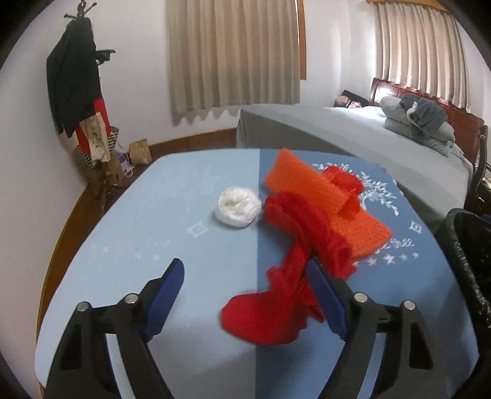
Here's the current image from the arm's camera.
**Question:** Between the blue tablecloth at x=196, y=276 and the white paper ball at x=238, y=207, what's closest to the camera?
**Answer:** the blue tablecloth

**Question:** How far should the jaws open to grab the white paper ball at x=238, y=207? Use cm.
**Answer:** 5.3 cm

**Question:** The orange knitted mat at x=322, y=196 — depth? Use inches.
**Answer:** 8.6 in

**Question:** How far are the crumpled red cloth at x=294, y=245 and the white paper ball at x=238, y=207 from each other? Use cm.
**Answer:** 8.2 cm

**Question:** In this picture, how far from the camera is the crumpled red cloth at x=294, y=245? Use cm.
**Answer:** 18.0 cm

